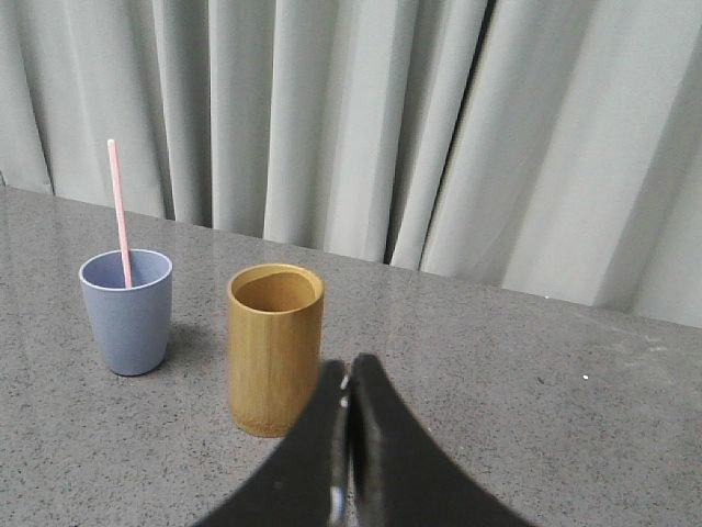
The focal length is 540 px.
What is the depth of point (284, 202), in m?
0.786
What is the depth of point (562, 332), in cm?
66.2
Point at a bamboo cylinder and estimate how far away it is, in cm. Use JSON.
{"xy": [276, 299], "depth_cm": 49.1}
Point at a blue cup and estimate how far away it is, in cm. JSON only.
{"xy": [129, 318], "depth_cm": 48.0}
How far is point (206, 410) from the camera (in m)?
0.491
